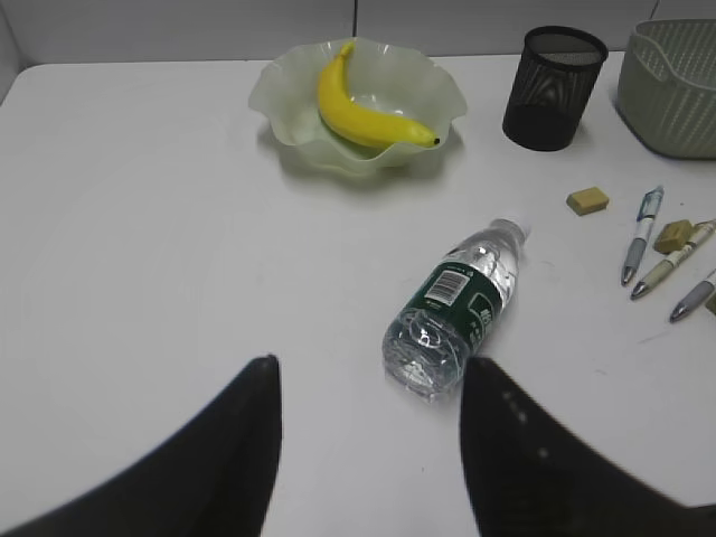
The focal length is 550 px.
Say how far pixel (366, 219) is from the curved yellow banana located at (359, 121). ~106 mm
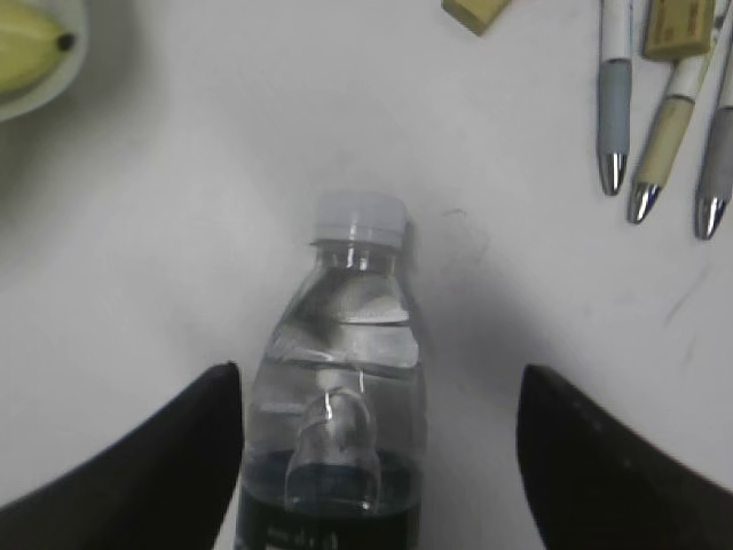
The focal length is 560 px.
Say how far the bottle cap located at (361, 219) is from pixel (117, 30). ~121 mm
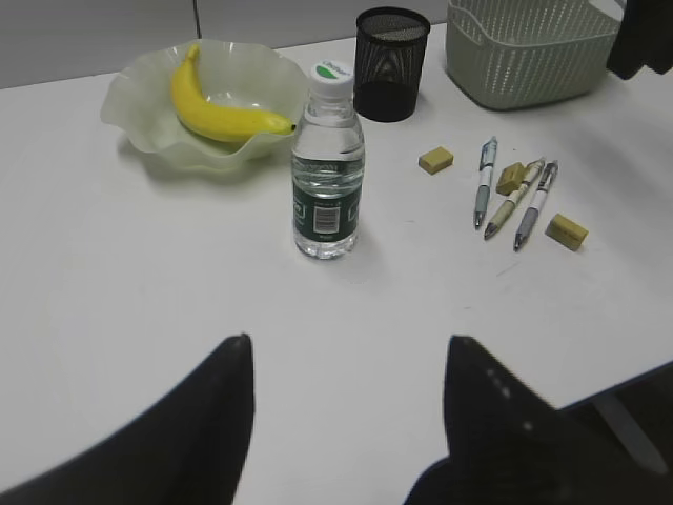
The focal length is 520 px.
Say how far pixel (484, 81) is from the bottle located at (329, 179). ~310 mm
